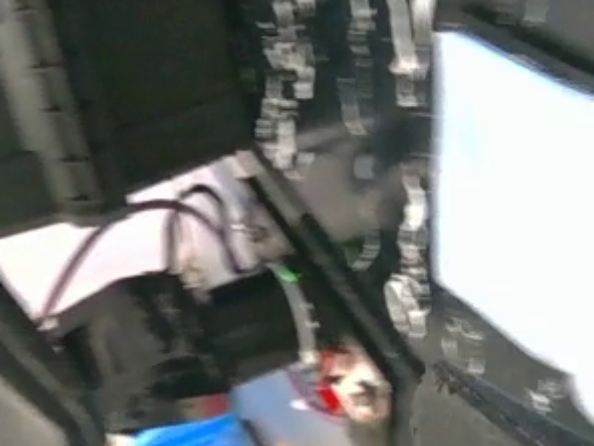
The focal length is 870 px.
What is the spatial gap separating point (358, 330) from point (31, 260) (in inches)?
17.89

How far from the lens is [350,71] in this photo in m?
0.375

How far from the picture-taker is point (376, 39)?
13.60 inches

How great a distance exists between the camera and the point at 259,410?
2.632 ft

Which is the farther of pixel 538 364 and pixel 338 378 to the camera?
pixel 338 378

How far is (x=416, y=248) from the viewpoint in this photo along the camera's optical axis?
37.4cm

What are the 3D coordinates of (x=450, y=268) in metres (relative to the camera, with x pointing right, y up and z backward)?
(0.052, -0.016, -0.316)

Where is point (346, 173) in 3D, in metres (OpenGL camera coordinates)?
(0.021, 0.023, -0.419)

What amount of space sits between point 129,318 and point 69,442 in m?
0.312

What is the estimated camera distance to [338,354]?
1.684ft

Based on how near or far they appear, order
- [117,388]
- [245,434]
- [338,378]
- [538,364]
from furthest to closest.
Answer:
[245,434]
[338,378]
[117,388]
[538,364]

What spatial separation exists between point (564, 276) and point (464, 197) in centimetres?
4.7

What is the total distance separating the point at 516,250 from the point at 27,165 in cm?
30.3

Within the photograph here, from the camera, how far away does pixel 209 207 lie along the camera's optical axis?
673mm

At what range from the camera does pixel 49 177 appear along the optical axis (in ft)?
1.588

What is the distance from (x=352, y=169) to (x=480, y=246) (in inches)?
5.02

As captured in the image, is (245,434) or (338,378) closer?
(338,378)

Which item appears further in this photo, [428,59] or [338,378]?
[338,378]

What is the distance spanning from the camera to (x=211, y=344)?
0.491 metres

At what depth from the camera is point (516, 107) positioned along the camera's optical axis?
0.254 m

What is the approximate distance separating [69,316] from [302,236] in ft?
0.469

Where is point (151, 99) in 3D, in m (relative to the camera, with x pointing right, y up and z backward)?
(-0.084, 0.070, -0.493)

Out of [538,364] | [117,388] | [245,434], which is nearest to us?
[538,364]
